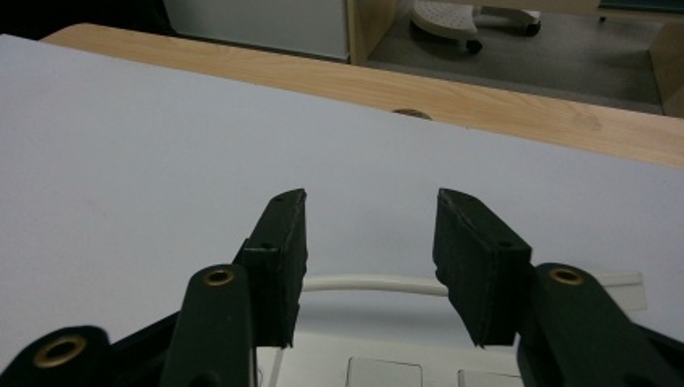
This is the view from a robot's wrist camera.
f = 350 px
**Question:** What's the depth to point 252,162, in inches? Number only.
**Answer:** 10.6

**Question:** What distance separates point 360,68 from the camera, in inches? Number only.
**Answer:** 15.6

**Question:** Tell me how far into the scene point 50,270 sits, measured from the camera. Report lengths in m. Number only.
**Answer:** 0.215

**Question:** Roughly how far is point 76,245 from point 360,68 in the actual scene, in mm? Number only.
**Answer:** 311

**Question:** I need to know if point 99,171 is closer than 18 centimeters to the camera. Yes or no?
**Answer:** No.

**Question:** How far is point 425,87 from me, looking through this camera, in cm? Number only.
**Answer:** 36.2

